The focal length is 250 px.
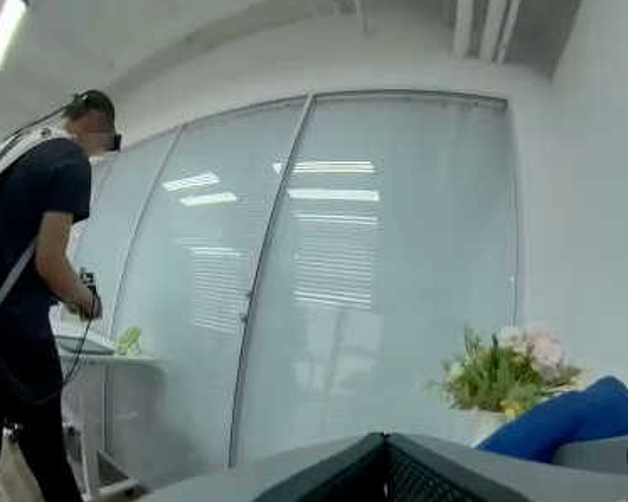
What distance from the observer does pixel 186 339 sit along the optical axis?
3.803ft

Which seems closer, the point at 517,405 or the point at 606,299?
the point at 517,405

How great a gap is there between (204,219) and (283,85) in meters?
0.96

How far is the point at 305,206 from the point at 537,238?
0.97 meters

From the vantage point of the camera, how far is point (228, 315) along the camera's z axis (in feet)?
3.63

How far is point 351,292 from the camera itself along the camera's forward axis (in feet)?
3.09

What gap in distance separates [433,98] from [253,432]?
1784 millimetres

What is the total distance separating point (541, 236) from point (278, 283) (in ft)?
3.52

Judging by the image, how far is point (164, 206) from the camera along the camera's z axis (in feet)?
5.16

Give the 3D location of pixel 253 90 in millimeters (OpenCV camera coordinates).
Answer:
(-437, -1073, 1677)

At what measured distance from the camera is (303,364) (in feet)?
2.97

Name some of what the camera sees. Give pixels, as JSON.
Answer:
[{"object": "standing person", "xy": [26, 305]}]

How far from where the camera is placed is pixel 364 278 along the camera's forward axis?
3.095 feet

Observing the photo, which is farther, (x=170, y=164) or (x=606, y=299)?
(x=170, y=164)

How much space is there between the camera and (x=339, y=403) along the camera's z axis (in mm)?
802

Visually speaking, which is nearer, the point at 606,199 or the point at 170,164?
the point at 606,199

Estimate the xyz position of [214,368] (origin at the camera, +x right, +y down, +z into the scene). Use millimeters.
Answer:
(-457, 487, 1047)

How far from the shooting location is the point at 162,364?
1174mm
